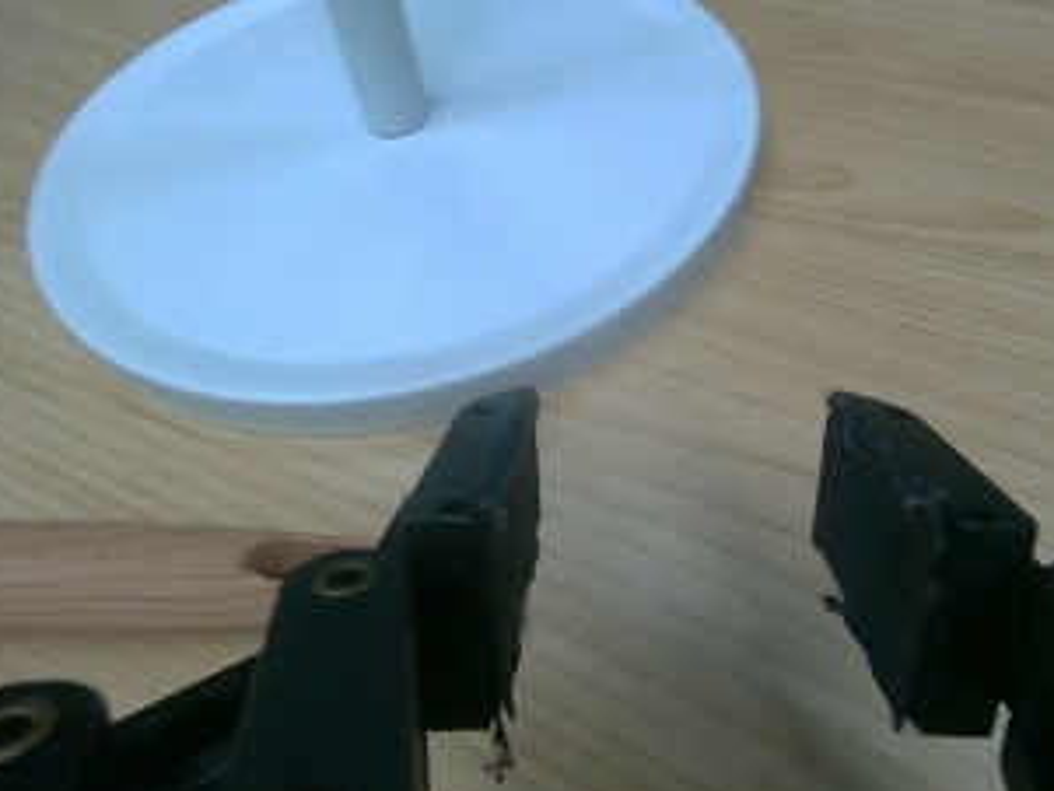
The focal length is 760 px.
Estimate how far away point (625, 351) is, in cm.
18.0
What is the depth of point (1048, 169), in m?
0.206
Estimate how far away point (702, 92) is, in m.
0.218
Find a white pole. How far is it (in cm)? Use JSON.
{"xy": [397, 89], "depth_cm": 20.9}
